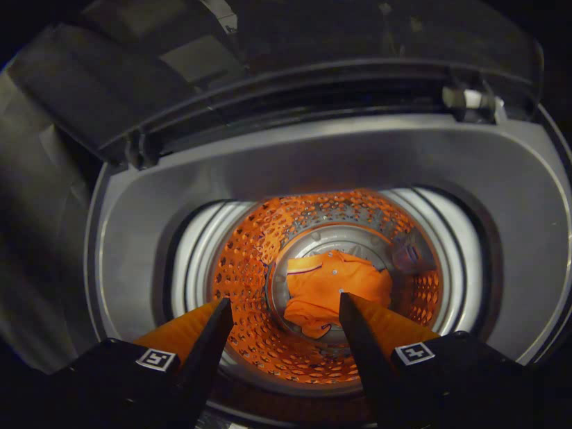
depth from camera for point (392,345)
=> Along the camera's viewing axis, point (392,345) is 77 millimeters out.
Give me the depth of point (403,340).
=> From the lens, point (403,340) is about 79 millimeters away.
Please give distance of point (188,346) from point (403,340).
=> The segment joining point (188,346) and point (403,340) has a length of 103 millimeters.
Tell me the distance from the viewpoint to point (188,346).
=> The depth at point (188,346) is 81 millimeters.
What distance separates point (375,352) from the camera?
=> In this image, the depth of point (375,352) is roughly 74 millimeters.
Could you work out the distance between point (375,352) and point (392,345)?
=> Going straight from point (375,352) to point (392,345) covers 11 millimeters.
